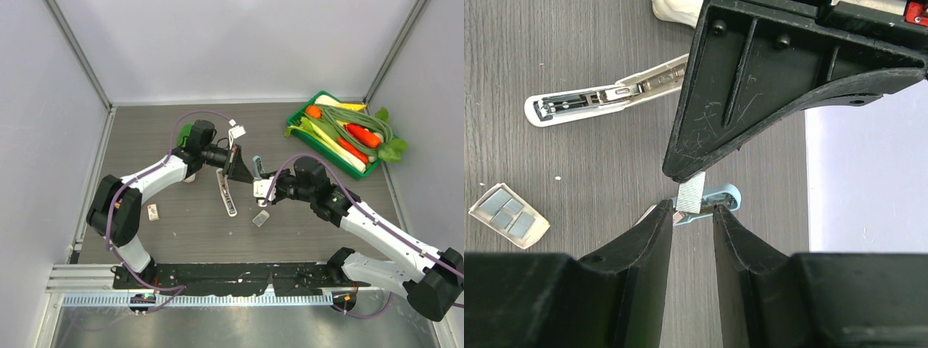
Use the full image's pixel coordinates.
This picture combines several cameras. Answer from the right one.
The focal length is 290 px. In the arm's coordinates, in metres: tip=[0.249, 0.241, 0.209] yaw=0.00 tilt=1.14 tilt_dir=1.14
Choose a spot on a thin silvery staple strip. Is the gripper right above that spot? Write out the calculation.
Thin silvery staple strip: pixel (692, 197)
Going straight down, the gripper lands at: (691, 207)
Offset right in the picture ≈ -0.005 m
Offset up in the picture ≈ 0.005 m
Picture right, in the arm's axes = (cos(yaw), sin(yaw)) = (cos(0.00), sin(0.00)) = (1.000, 0.000)
Picture up, in the arm's axes = (-sin(yaw), cos(yaw)) = (0.000, 1.000)
Move = offset right × picture right + offset up × picture up = -0.005 × (1.000, 0.000) + 0.005 × (0.000, 1.000) = (-0.005, 0.005) m
Target = tip + move = (0.249, 0.241) + (-0.005, 0.005) = (0.244, 0.246) m
Length of the move = √((-0.005)² + 0.005²) = 0.007 m
Lined up (within 0.02 m)? 0.007 < 0.02, so yes
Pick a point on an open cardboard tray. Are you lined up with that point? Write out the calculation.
Open cardboard tray: pixel (510, 216)
Going straight down, the gripper lands at: (691, 207)
Offset right in the picture ≈ -0.051 m
Offset up in the picture ≈ -0.011 m
Picture right, in the arm's axes = (cos(yaw), sin(yaw)) = (cos(0.00), sin(0.00)) = (1.000, 0.000)
Picture up, in the arm's axes = (-sin(yaw), cos(yaw)) = (0.000, 1.000)
Move = offset right × picture right + offset up × picture up = -0.051 × (1.000, 0.000) + (-0.011) × (0.000, 1.000) = (-0.051, -0.011) m
Target = tip + move = (0.249, 0.241) + (-0.051, -0.011) = (0.198, 0.230) m
Length of the move = √((-0.051)² + (-0.011)²) = 0.052 m
Lined up (within 0.02 m)? 0.052 ≥ 0.02, so no
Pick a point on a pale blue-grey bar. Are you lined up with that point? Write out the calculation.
Pale blue-grey bar: pixel (726, 197)
Going straight down, the gripper lands at: (691, 207)
Offset right in the picture ≈ 0.125 m
Offset up in the picture ≈ 0.008 m
Picture right, in the arm's axes = (cos(yaw), sin(yaw)) = (cos(0.00), sin(0.00)) = (1.000, 0.000)
Picture up, in the arm's axes = (-sin(yaw), cos(yaw)) = (0.000, 1.000)
Move = offset right × picture right + offset up × picture up = 0.125 × (1.000, 0.000) + 0.008 × (0.000, 1.000) = (0.125, 0.008) m
Target = tip + move = (0.249, 0.241) + (0.125, 0.008) = (0.374, 0.249) m
Length of the move = √(0.125² + 0.008²) = 0.125 m
Lined up (within 0.02 m)? 0.125 ≥ 0.02, so no
